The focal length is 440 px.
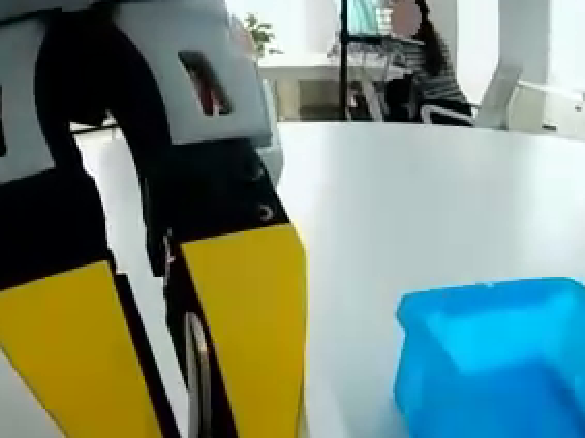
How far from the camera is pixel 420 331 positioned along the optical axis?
0.163m

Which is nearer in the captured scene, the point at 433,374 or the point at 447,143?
the point at 433,374

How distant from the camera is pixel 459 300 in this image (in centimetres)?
18.8

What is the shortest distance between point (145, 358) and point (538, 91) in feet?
12.415

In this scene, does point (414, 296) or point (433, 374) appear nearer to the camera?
point (433, 374)

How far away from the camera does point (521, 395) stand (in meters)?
0.193

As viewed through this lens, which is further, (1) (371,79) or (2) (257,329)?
(1) (371,79)

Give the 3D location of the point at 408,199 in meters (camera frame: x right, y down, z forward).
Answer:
(0.117, -0.023, 0.433)

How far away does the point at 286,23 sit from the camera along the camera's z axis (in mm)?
3789

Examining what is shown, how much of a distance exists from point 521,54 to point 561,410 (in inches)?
171.84

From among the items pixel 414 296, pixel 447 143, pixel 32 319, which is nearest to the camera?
pixel 32 319

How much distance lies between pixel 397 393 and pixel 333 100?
2.685 meters

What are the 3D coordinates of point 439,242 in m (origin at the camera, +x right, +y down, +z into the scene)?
(0.121, 0.015, 0.348)

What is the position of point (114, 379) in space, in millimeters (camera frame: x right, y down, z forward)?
(-25, 22, 54)

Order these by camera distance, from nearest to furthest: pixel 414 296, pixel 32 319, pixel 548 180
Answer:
pixel 32 319
pixel 414 296
pixel 548 180

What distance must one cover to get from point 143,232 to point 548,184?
520 millimetres

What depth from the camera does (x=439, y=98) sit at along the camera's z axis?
2.229 m

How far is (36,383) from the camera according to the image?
5.1 centimetres

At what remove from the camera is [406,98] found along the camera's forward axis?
2.393 meters

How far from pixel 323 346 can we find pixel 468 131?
0.691 m

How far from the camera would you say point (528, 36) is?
11.607 ft

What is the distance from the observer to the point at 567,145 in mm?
830

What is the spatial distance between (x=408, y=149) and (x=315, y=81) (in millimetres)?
2277
